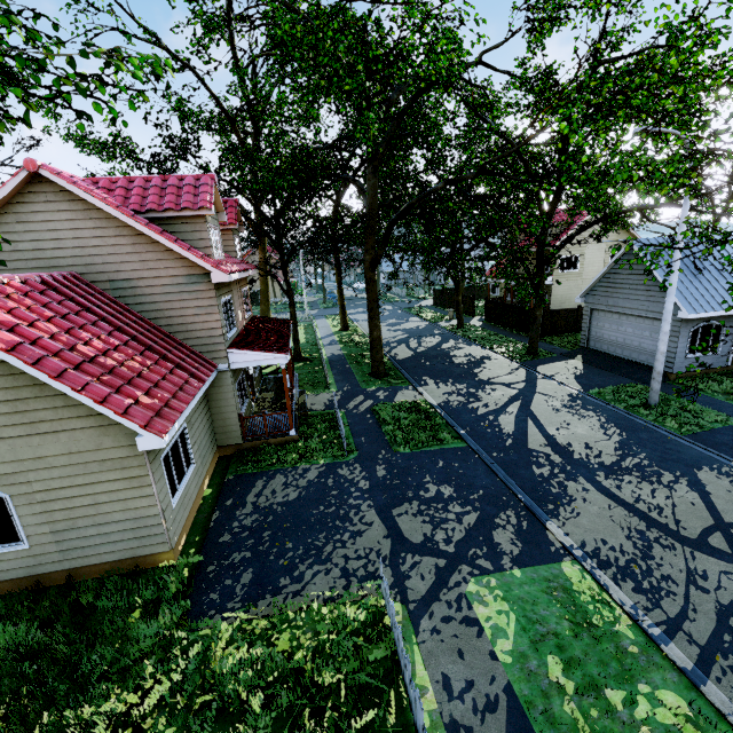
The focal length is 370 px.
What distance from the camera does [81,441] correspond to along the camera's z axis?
7.45 meters

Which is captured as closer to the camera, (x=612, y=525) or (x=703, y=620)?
(x=703, y=620)

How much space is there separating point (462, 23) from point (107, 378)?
17893mm

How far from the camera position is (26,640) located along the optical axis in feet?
22.1

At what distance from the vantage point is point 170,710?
5.68m

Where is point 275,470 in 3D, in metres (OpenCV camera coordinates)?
(-3.00, 3.42, 12.09)

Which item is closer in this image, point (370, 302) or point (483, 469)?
point (483, 469)

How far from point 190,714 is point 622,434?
47.5ft

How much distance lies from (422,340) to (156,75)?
26.6 meters

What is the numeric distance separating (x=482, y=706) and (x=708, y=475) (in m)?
9.87

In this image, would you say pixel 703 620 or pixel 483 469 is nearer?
pixel 703 620

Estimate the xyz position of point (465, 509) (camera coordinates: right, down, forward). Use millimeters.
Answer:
(2674, 3848, 9891)

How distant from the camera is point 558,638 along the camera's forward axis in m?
6.47

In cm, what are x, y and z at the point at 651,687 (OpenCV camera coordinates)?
(446, 504, 575)

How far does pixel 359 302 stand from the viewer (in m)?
56.7

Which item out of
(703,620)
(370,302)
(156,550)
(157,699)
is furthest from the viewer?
(370,302)

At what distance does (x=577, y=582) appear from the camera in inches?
301

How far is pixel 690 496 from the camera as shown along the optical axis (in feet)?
32.5

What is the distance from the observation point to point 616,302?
2008 centimetres

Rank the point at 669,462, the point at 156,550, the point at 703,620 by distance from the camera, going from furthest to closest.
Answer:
the point at 669,462, the point at 156,550, the point at 703,620

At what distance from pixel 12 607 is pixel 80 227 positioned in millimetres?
9594

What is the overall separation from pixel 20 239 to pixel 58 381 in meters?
6.79

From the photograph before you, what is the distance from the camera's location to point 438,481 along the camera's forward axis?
11141 mm
